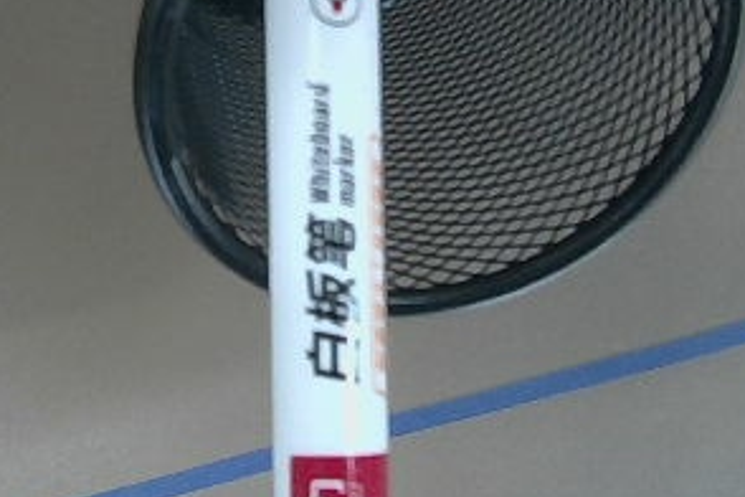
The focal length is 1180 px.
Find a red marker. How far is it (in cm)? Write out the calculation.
Location: (323, 62)
Opposite edges: (272, 344), (383, 341)
Span in the image = √((383 − 272)² + (344 − 341)²) = 111 px
Actual span ≈ 1.4 cm
Distance from the camera = focal length × actual span / span in the image = 1180 × 1.4 / 111 = 14.9 cm
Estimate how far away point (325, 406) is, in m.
0.143
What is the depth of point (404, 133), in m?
0.247
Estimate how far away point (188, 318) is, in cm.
33.4
